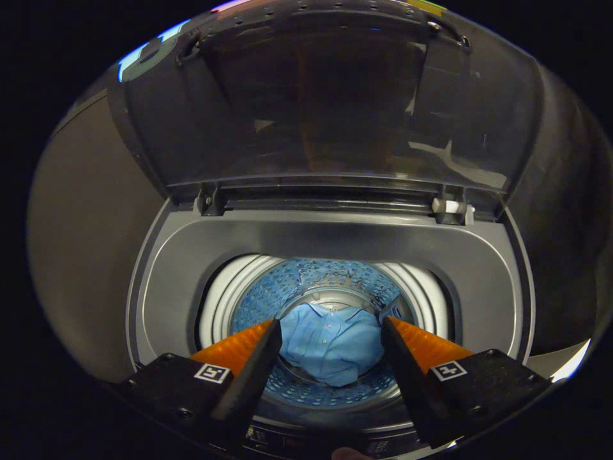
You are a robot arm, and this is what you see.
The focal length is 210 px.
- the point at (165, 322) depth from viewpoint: 15 centimeters
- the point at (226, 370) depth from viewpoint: 7 centimeters
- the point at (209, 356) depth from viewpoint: 9 centimeters
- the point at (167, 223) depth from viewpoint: 18 centimeters
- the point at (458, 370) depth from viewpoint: 5 centimeters
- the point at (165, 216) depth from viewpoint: 19 centimeters
